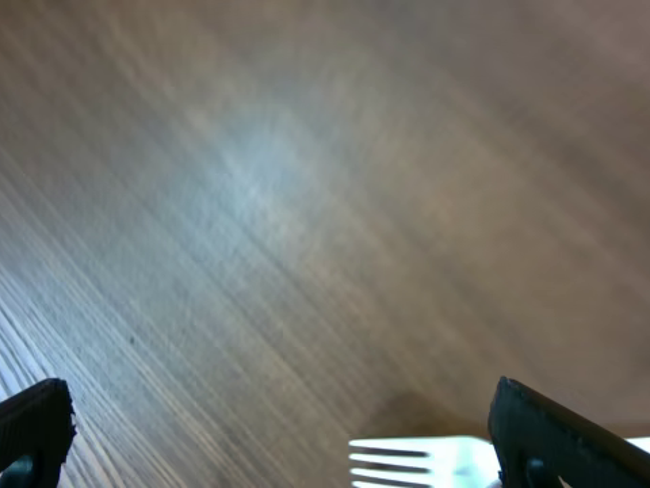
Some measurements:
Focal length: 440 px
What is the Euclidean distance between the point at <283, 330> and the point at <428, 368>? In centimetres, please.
about 6.8 cm
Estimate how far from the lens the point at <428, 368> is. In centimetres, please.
about 20.5 cm
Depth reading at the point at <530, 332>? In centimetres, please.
about 20.9 cm
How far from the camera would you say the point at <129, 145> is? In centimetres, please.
about 22.0 cm
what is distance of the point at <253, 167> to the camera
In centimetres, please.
about 21.9 cm
